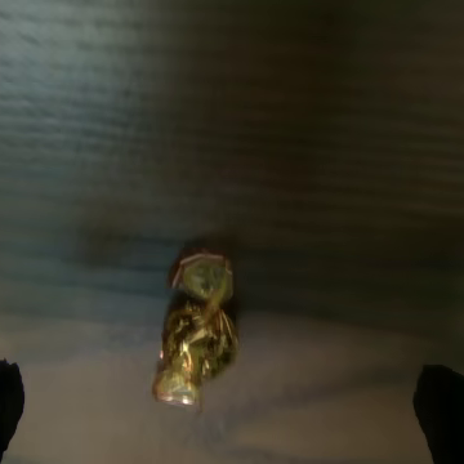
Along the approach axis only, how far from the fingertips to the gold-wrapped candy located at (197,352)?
~16 mm
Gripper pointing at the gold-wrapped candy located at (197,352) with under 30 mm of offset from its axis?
Yes
